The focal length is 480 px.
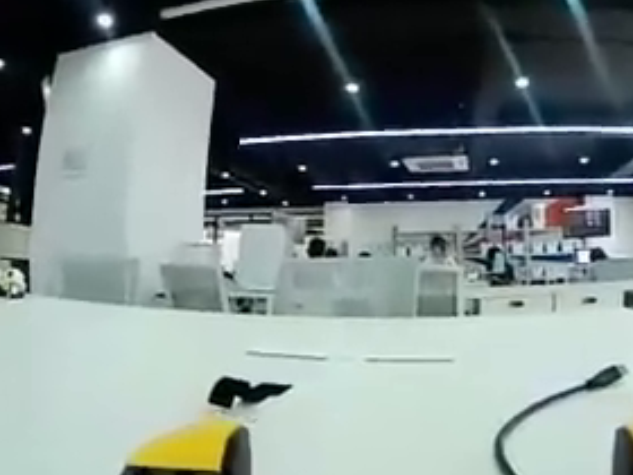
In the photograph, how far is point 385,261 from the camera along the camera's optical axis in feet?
4.430

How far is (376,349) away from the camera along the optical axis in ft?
2.359

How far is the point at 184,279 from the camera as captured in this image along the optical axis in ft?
9.336

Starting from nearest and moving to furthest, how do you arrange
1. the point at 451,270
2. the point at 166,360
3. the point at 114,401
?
the point at 114,401
the point at 166,360
the point at 451,270

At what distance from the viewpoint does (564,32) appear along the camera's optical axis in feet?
11.163

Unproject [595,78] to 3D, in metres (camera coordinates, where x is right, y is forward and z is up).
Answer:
(2.768, 4.010, 1.617)

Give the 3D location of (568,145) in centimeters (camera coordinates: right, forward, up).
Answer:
(292.6, 494.6, 106.7)

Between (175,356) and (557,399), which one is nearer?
(557,399)

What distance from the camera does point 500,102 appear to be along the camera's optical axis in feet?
15.871

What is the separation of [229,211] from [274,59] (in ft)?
7.477

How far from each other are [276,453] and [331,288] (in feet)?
3.631

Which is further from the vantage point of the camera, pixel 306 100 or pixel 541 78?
pixel 306 100

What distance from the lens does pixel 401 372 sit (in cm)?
54.1

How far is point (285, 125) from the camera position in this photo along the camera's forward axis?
5.768m

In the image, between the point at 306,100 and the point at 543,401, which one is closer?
the point at 543,401

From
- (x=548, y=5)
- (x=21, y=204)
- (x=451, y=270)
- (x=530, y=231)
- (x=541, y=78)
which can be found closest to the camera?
(x=451, y=270)

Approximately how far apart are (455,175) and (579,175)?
59.48 inches

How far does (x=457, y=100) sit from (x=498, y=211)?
1.390 m

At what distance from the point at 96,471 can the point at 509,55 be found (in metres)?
4.475

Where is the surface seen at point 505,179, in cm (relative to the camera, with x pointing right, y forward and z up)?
(216.4, 515.8, 65.9)

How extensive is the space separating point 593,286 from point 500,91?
2937mm

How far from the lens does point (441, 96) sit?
15.865 feet

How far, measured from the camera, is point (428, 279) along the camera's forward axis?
2450mm
